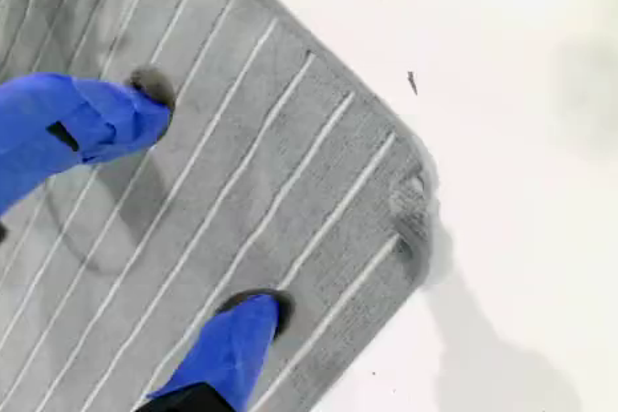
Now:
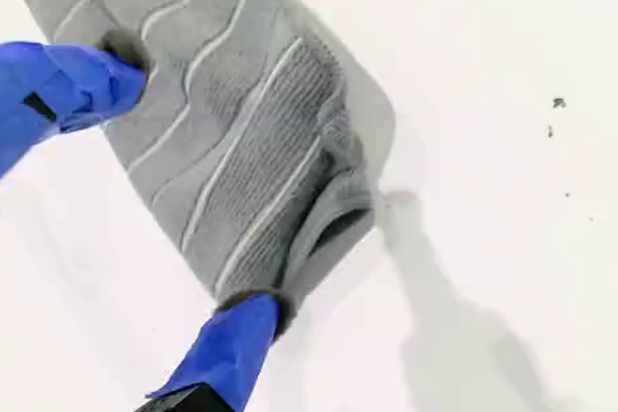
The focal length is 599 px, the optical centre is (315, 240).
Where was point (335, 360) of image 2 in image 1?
out of view
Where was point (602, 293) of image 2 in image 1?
out of view
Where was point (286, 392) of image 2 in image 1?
out of view
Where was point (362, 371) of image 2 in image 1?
out of view
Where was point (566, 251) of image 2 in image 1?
out of view
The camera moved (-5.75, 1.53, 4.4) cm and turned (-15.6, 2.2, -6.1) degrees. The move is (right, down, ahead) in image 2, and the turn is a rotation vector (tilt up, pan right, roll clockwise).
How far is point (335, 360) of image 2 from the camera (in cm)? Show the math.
In image 1: out of view, so can't triangulate
Depth by eye: about 24.2 cm
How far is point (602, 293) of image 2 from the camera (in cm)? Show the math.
In image 1: out of view, so can't triangulate
Depth by eye: about 18.5 cm
